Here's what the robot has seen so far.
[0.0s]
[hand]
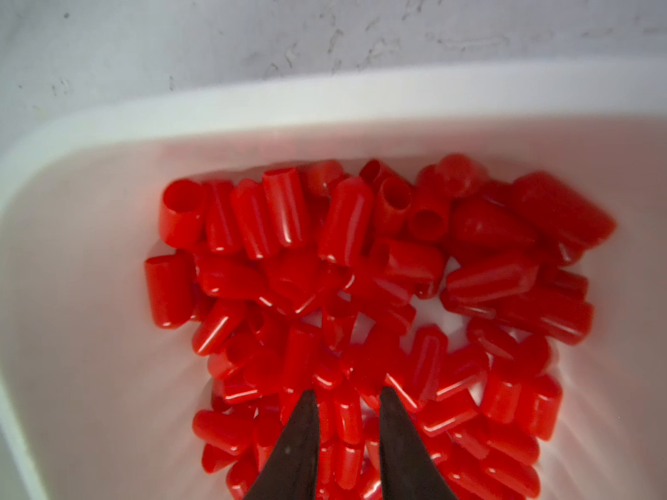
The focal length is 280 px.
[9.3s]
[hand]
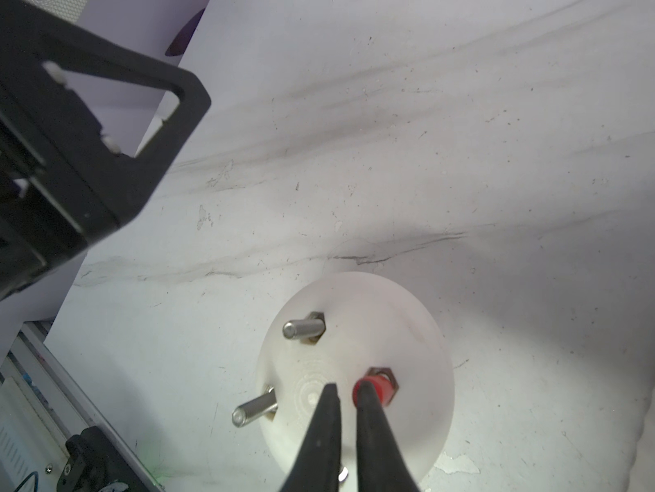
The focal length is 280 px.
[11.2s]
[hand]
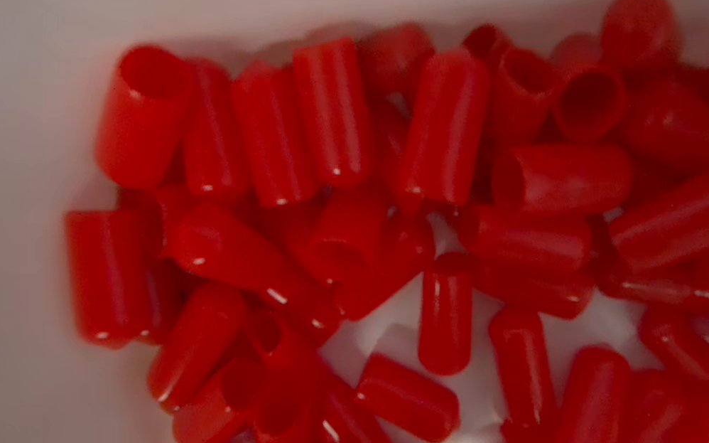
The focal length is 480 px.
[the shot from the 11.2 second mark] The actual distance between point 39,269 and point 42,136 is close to 21 mm.
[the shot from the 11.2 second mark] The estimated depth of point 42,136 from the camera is 77 mm.
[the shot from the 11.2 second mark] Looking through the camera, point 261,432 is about 93 mm away.
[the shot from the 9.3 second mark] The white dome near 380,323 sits 135 mm from the camera.
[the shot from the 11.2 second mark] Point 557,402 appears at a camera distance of 100 mm.
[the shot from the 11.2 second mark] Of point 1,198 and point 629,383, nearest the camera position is point 1,198.
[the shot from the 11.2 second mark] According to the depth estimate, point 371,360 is 105 mm from the camera.
